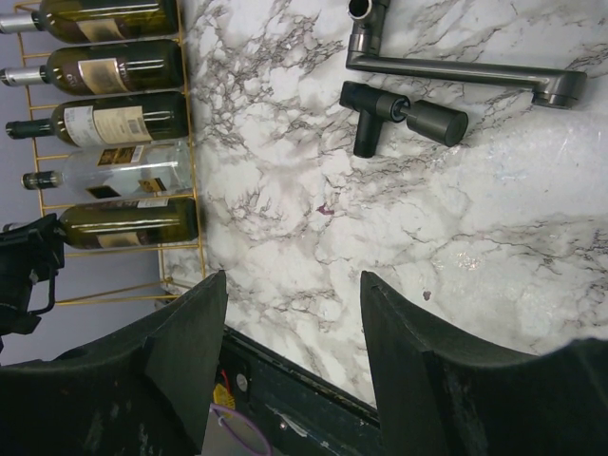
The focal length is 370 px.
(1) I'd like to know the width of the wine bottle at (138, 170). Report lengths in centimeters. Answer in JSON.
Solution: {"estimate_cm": 8}
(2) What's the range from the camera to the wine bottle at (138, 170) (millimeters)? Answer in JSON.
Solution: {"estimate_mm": 583}
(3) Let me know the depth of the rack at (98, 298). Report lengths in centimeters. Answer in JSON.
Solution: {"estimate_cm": 78}
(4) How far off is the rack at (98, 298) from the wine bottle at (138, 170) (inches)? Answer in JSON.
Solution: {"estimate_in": 14}
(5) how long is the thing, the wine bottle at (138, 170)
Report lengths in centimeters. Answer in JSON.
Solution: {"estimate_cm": 28}
